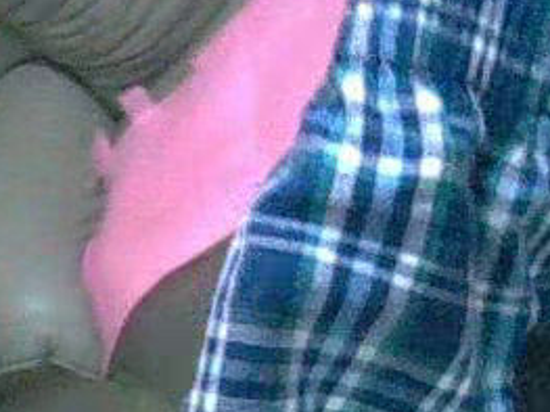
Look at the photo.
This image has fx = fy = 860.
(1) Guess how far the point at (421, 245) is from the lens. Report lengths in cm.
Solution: Around 10.3cm
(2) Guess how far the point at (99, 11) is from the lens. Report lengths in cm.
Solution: Around 116.6cm
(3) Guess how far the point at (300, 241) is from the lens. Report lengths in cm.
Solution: Around 10.0cm
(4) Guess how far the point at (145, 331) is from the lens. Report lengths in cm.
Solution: Around 85.9cm
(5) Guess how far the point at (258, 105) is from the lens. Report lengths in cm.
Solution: Around 90.2cm
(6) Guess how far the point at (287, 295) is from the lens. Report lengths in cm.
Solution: Around 10.0cm
